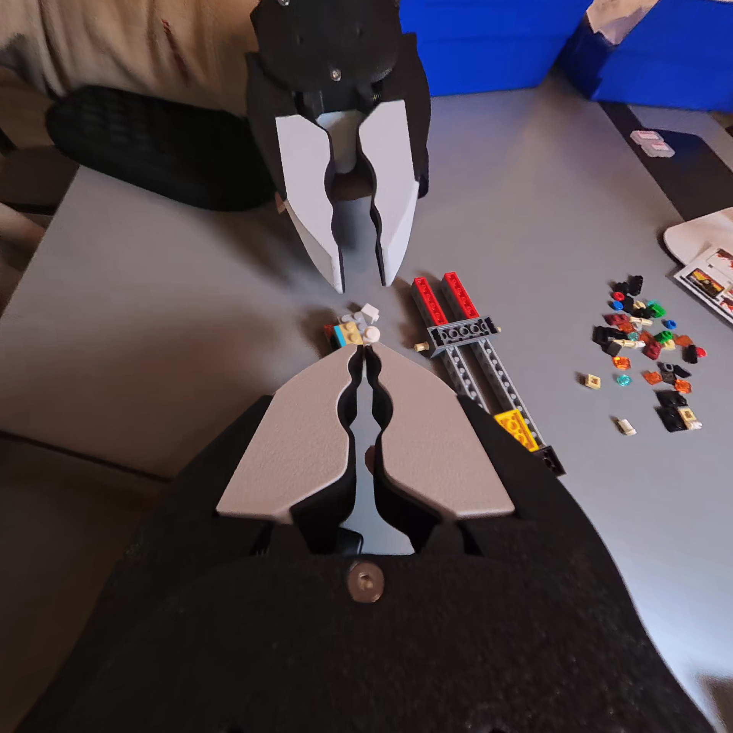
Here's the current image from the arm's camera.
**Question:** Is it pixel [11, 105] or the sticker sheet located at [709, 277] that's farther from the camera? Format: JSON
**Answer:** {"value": "pixel [11, 105]"}

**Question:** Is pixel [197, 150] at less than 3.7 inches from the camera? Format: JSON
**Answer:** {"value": false}

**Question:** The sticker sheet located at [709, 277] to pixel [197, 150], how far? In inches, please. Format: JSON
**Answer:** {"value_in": 18}

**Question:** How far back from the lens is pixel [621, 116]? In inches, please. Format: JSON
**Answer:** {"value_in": 16}

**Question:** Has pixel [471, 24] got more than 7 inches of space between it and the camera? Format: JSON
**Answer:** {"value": true}

